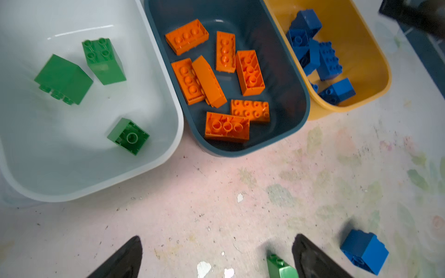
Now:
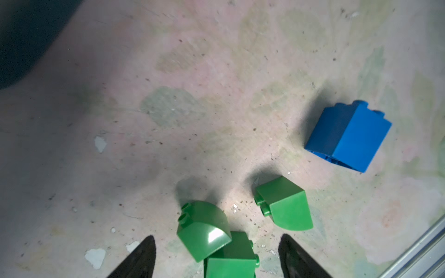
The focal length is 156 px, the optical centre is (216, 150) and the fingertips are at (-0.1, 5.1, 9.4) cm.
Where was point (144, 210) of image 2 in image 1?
[246, 248]
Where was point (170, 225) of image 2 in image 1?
[256, 266]
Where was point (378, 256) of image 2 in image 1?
out of view
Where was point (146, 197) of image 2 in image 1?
[250, 240]
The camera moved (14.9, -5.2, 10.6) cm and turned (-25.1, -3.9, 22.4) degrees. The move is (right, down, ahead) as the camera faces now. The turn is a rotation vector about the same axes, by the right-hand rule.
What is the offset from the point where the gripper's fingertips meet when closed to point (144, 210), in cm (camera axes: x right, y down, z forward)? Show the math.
In image 1: (246, 248)
Lens distortion: small
Without the rotation = (246, 248) rotated by (25.1, 3.9, -22.4) degrees = (271, 154)
Shift in x = 271 - 144 = 127 px
Pixels from centre = 271 - 216 = 55 px
Depth = (focal length × move right - pixels from centre × move ahead) / shift = (156 × 14.9 - 55 × 10.6) / 127 = (2324.4 - 583) / 127 = 1741.4 / 127 = 13.7 cm
Right of the camera ≈ -6.3 cm
Down from the camera ≈ 4.9 cm
Offset = (right, down, depth) - fingertips = (-6.3, 4.9, 13.7) - (-0.1, 5.1, 9.4) = (-6.2, -0.2, 4.3) cm
Would the fingertips close on that exact spot? no
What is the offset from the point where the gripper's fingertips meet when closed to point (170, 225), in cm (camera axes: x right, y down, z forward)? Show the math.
In image 1: (256, 266)
Lens distortion: small
Without the rotation = (256, 266) rotated by (25.1, 3.9, -22.4) degrees = (283, 164)
Shift in x = 283 - 170 = 113 px
Pixels from centre = 283 - 216 = 67 px
Depth = (focal length × move right - pixels from centre × move ahead) / shift = (156 × 14.9 - 67 × 10.6) / 113 = (2324.4 - 710.2) / 113 = 1614.2 / 113 = 14.3 cm
Right of the camera ≈ -4.2 cm
Down from the camera ≈ 6.3 cm
Offset = (right, down, depth) - fingertips = (-4.2, 6.3, 14.3) - (-0.1, 5.1, 9.4) = (-4.1, 1.2, 4.9) cm
Would the fingertips close on that exact spot? no
